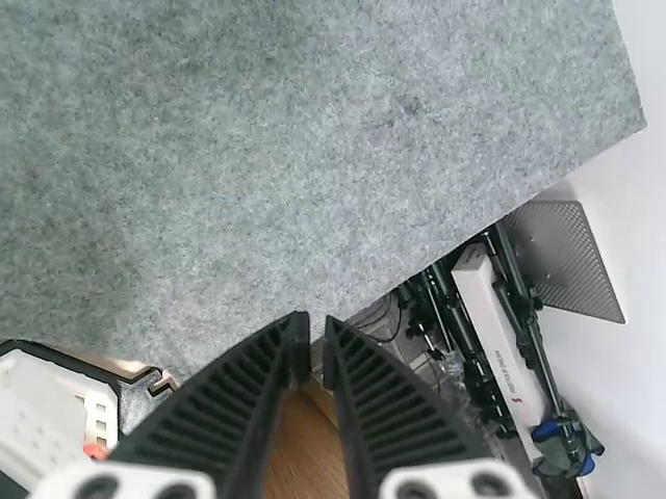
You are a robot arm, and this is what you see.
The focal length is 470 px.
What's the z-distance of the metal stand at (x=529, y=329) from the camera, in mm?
Looks like 1083 mm.
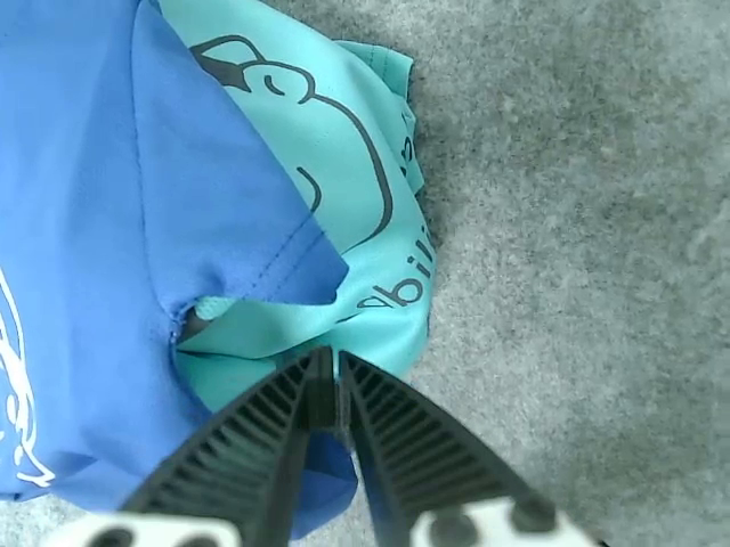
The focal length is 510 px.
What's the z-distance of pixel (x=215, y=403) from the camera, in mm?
Looks like 172 mm.
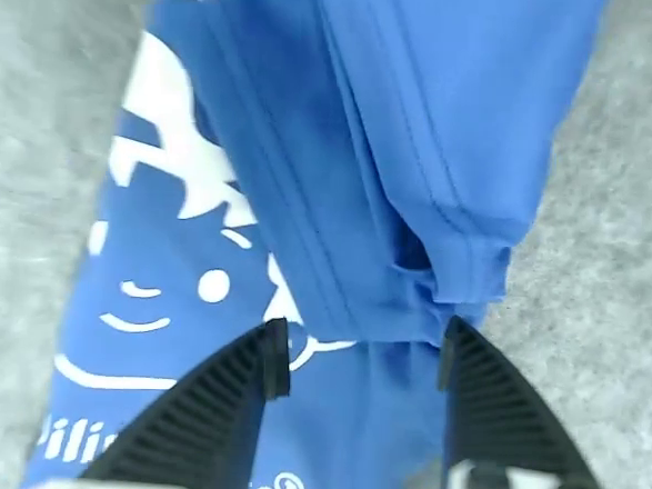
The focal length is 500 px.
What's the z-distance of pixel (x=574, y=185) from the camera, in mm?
Looks like 163 mm.
